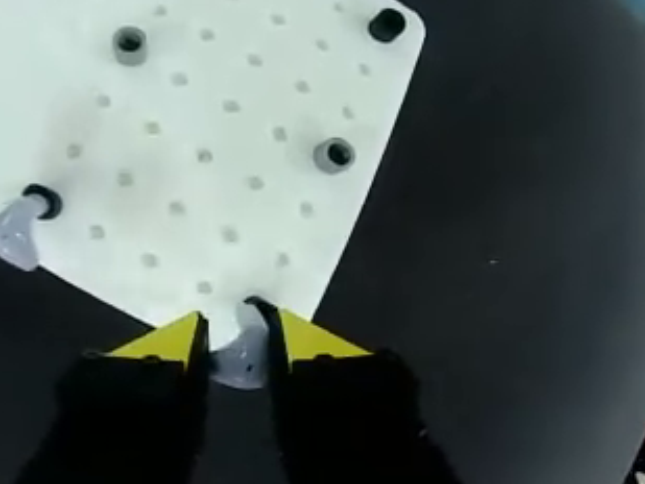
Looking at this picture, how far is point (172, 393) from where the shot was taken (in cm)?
8.1

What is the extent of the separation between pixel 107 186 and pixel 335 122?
8.4 cm

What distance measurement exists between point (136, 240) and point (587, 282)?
9.29 inches

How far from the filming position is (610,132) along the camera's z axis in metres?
0.235

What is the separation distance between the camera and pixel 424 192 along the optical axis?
0.180m

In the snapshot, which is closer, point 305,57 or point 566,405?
point 305,57

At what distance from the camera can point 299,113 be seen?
15.4cm

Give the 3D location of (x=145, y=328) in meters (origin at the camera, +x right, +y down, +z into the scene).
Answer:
(-0.060, 0.032, 0.144)

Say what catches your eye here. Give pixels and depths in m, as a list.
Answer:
- earbud (239, 368): 0.109 m

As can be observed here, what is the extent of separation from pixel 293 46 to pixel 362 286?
9.5 cm

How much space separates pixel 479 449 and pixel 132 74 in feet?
0.761

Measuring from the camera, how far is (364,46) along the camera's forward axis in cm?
16.2

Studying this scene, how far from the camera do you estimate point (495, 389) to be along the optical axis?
201 mm

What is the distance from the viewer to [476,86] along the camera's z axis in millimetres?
190

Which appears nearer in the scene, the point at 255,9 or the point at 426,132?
the point at 255,9

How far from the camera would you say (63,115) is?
0.125 metres

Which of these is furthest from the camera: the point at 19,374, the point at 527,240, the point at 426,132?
the point at 527,240

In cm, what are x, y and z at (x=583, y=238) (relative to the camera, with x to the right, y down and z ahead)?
(15.0, 0.5, 22.3)
